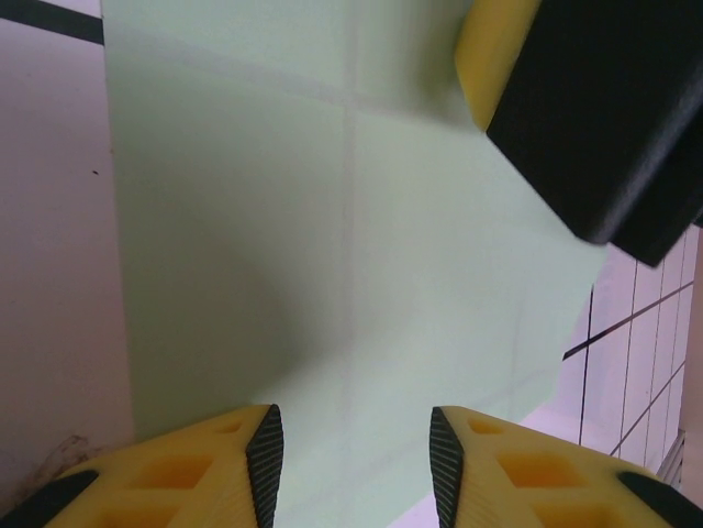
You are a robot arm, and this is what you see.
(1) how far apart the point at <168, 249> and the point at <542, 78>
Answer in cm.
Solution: 8.2
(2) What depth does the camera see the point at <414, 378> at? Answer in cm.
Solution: 13.6
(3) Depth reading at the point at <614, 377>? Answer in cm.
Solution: 30.7
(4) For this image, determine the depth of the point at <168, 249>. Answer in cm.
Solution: 7.9
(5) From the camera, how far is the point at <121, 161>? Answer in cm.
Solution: 7.2
